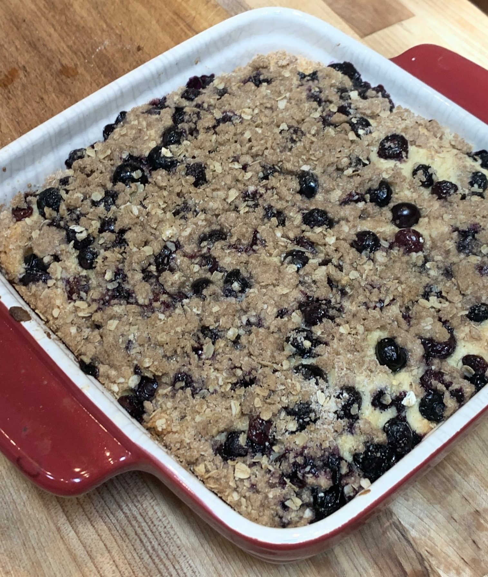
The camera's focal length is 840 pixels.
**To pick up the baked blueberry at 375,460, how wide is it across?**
roughly 0.6 inches

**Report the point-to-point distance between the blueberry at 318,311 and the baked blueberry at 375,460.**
roughly 2.9 inches

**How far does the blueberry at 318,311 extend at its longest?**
roughly 0.7 inches

